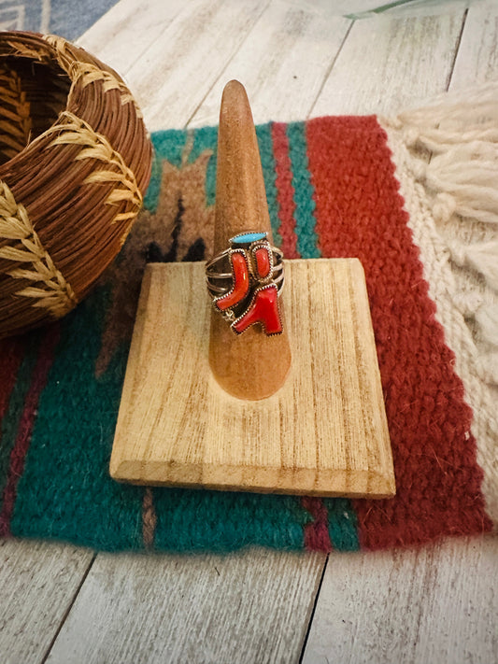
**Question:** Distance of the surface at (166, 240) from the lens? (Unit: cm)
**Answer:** 25.7 centimeters.

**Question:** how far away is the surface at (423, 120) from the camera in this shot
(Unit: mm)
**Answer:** 276 millimeters.

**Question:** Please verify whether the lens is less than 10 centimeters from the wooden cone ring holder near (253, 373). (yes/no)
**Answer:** No.

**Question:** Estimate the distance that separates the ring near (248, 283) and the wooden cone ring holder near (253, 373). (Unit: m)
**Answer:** 0.027 meters.

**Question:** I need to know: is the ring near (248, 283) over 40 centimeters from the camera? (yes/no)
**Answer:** No.

